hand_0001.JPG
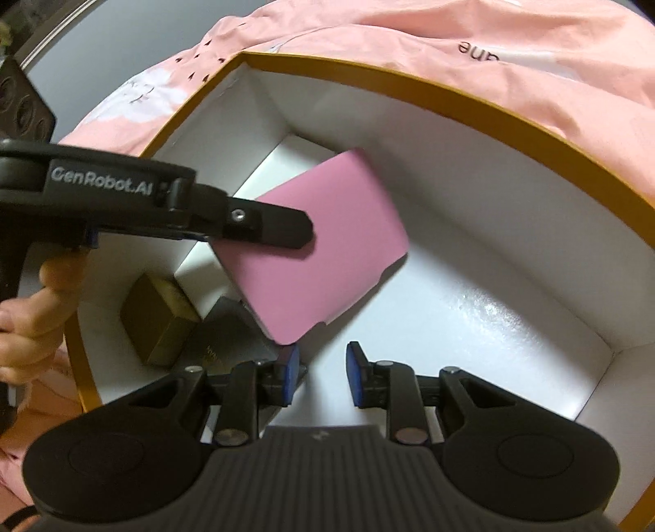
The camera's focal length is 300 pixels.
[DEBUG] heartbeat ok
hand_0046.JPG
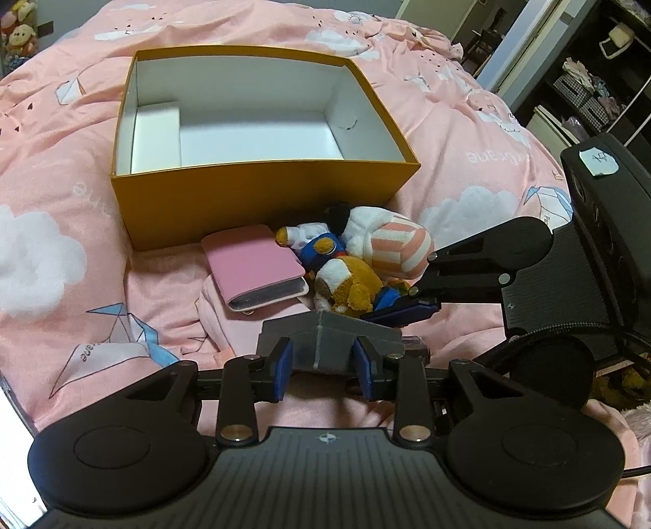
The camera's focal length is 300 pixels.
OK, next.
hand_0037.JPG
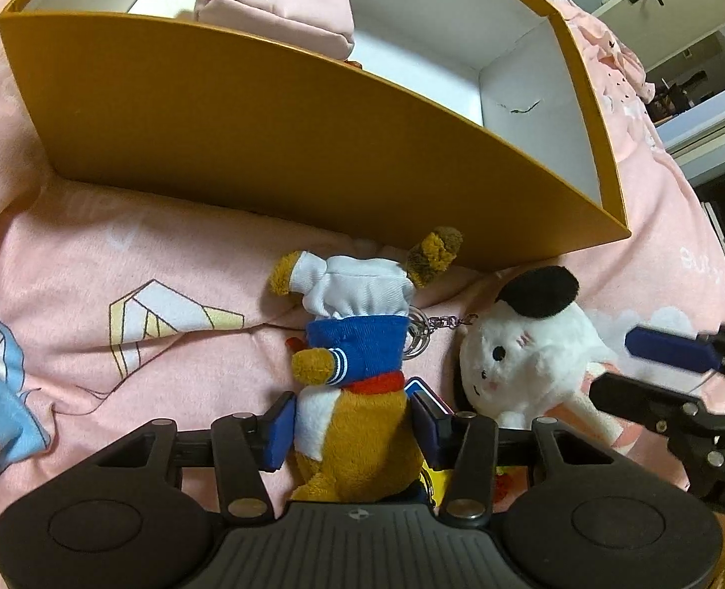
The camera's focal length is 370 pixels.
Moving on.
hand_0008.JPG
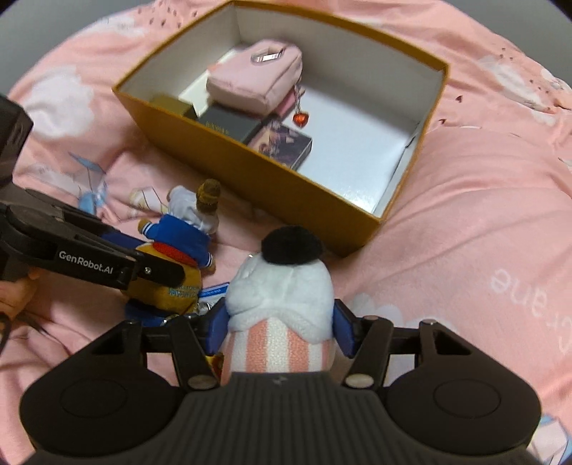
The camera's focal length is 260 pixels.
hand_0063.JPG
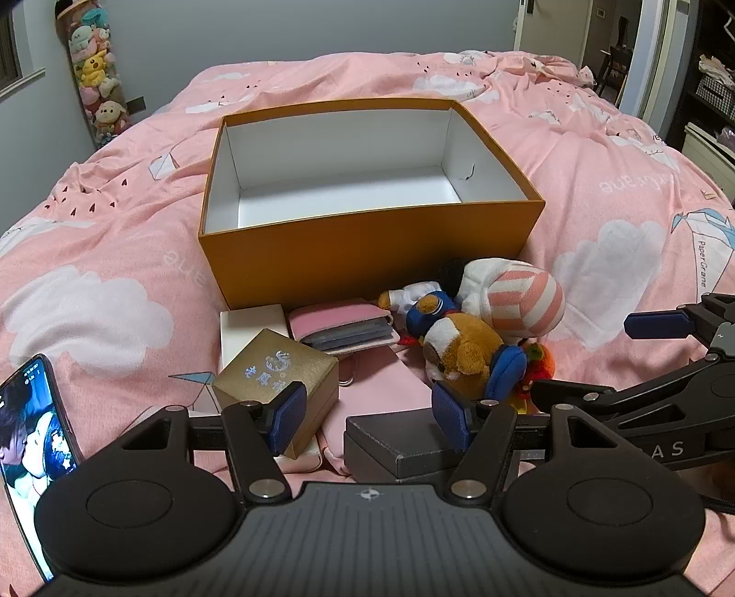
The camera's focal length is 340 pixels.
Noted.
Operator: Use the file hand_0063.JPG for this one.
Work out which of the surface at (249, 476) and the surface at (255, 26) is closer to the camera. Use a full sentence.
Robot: Of the surface at (249, 476) and the surface at (255, 26), the lower depth value goes to the surface at (249, 476).
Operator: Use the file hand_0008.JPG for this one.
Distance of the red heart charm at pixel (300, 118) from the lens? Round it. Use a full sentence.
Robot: The red heart charm at pixel (300, 118) appears at a camera distance of 0.29 m.
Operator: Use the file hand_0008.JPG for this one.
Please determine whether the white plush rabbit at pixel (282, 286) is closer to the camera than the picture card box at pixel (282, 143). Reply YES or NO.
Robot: YES.
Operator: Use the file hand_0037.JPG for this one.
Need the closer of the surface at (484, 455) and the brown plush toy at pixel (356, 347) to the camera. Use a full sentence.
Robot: For the surface at (484, 455) versus the brown plush toy at pixel (356, 347), closer to the camera is the surface at (484, 455).
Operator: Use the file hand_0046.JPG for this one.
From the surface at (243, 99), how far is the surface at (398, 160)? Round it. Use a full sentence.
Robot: The distance of the surface at (243, 99) from the surface at (398, 160) is about 0.21 m.
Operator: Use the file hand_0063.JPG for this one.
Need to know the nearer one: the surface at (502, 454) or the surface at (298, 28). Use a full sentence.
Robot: Between the surface at (502, 454) and the surface at (298, 28), the one that comes first in depth is the surface at (502, 454).
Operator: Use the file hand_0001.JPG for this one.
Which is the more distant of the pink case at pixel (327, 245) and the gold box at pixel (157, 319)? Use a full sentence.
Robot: Of the pink case at pixel (327, 245) and the gold box at pixel (157, 319), the camera is farther from the gold box.
